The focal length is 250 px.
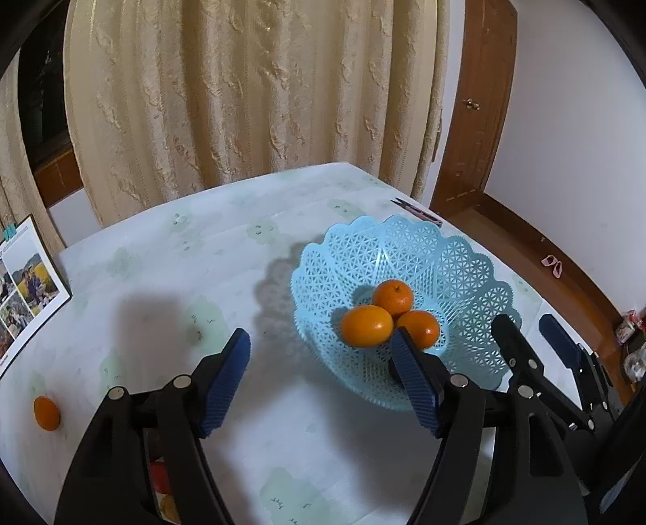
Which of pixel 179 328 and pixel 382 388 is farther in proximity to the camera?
pixel 179 328

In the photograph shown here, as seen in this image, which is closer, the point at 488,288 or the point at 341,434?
the point at 341,434

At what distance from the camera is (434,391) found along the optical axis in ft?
0.224

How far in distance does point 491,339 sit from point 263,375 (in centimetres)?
21.1

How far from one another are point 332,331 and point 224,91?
0.636m

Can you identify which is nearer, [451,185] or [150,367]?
[150,367]

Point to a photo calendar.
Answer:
(24, 290)

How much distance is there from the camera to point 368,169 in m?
0.827

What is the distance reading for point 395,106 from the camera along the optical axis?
2.343 feet

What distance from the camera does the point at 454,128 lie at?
1.148 metres

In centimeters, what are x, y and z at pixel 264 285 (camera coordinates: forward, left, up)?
(26.6, 6.1, -2.1)

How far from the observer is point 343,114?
0.644 meters

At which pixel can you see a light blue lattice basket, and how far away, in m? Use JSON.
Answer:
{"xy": [464, 263], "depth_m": 0.248}

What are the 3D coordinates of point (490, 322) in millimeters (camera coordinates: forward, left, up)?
(200, -168, -55)

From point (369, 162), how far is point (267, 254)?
0.663 m

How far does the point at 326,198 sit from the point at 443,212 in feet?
5.246

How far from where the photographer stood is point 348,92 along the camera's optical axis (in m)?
0.594

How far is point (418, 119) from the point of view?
0.746 meters

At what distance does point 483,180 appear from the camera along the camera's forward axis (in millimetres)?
1822
